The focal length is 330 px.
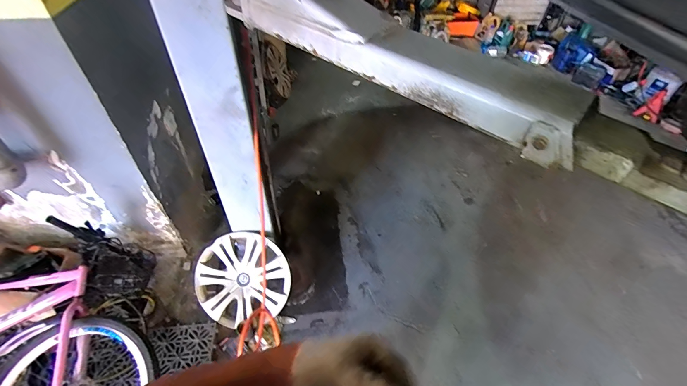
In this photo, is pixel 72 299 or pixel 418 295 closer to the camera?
pixel 72 299

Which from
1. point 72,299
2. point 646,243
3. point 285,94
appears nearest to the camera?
point 72,299

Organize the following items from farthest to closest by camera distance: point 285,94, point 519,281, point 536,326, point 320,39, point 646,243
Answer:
point 285,94
point 646,243
point 519,281
point 536,326
point 320,39

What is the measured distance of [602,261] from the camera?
5.516 feet

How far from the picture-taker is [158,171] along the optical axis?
1374 millimetres

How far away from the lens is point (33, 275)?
1304 millimetres

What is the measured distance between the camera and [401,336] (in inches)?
57.82

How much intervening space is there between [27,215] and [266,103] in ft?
4.68

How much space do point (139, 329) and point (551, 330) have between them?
1745 millimetres

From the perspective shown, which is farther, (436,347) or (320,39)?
(436,347)

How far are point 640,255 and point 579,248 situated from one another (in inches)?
17.74

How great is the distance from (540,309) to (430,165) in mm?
1137

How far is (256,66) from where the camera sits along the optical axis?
2.27 metres

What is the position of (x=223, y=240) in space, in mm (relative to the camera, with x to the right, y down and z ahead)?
(-534, 211, 1472)

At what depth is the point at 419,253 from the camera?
69.15 inches

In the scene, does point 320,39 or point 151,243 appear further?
point 151,243

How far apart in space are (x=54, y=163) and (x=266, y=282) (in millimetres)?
901

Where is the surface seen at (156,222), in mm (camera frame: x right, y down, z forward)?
(-842, 131, 1483)

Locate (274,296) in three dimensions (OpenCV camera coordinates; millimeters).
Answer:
(-304, 454, 1448)

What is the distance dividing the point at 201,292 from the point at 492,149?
2.02 metres

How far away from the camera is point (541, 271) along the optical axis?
5.344 ft

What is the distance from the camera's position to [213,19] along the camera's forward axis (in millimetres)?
934

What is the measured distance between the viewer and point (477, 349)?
4.531 ft
